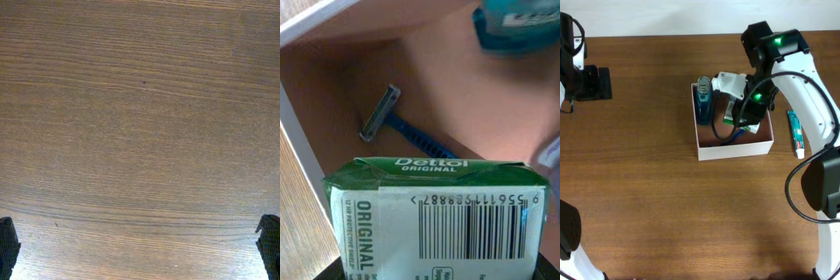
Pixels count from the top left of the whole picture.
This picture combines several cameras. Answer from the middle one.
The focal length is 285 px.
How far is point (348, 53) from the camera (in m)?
0.190
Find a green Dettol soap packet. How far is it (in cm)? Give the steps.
Pixel: (437, 236)
Edges: (336, 236), (540, 236)
Size in the image = 540 - 336 = 204 px
Real size ≈ 4.9 cm
Distance = focal length · real size / size in the image = 285 · 4.9 / 204 = 6.8 cm
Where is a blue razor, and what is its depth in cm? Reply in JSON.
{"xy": [394, 123], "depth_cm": 21.5}
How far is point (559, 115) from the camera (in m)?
0.202
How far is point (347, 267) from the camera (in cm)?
7.0
